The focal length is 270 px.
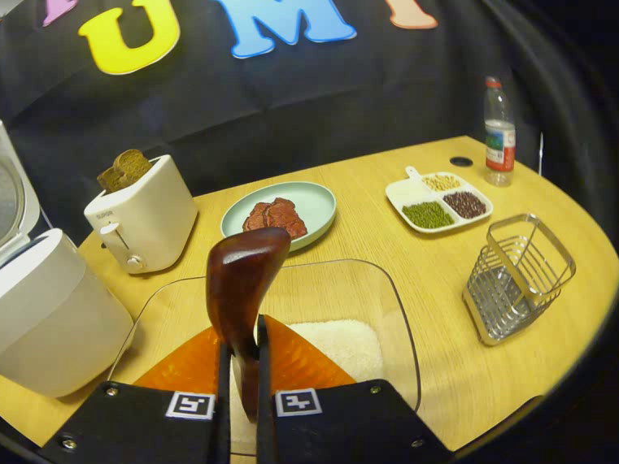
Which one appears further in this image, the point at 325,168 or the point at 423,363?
the point at 325,168

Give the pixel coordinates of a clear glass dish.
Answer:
(398, 322)

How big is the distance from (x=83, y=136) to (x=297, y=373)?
0.838 metres

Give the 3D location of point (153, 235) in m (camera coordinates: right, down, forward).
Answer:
(-0.246, 0.010, 0.362)

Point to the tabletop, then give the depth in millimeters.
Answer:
[451, 256], 311 millimeters

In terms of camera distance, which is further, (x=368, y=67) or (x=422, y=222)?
(x=368, y=67)

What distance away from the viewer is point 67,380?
15.2 cm

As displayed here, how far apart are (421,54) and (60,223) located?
1316 mm

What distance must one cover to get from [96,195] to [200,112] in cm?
45.8

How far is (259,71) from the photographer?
511mm

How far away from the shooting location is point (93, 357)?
193mm

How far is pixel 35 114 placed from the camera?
37.0 cm

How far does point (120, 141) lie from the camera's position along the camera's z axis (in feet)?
1.782

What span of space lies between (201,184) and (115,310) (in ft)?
1.687

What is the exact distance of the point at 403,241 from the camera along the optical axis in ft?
1.162

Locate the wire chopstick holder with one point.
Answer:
(517, 277)

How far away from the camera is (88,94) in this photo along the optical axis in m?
0.426

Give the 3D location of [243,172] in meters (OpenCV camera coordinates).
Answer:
(-0.175, -0.183, 0.676)

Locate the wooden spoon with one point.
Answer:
[240, 293]

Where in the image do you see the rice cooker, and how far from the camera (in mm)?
(37, 322), 132 mm

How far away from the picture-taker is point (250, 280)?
0.085 m
